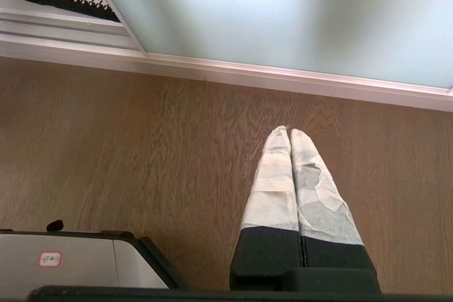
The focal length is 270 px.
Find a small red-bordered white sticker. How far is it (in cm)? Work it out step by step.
Location: (50, 257)
Opposite edges: (39, 259), (60, 259)
Span in the image = 60 − 39 = 21 px
Physical span ≈ 3.3 cm
Depth = focal length × physical span ÷ span in the image = 270 × 3.3 ÷ 21 = 42.4 cm
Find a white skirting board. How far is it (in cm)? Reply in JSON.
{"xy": [14, 46], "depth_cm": 77.0}
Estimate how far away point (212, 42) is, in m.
0.655
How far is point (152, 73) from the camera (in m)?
0.800
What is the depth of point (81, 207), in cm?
69.8
